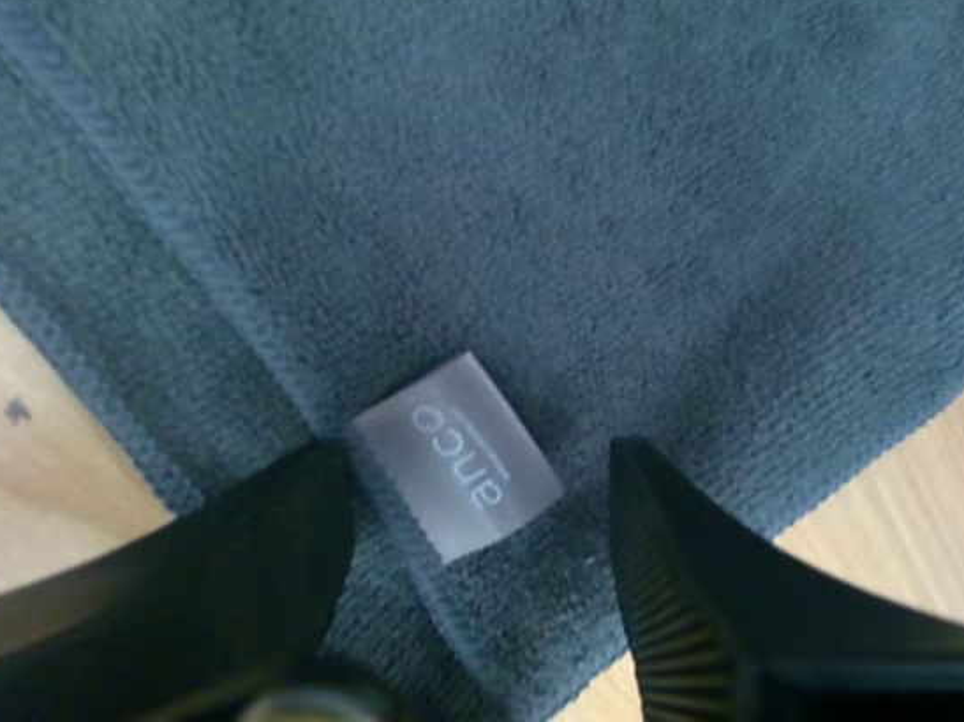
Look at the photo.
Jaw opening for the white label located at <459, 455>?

2.0 centimeters

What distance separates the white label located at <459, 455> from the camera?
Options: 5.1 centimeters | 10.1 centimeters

10.1 centimeters

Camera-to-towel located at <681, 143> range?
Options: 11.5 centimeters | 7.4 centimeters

11.5 centimeters

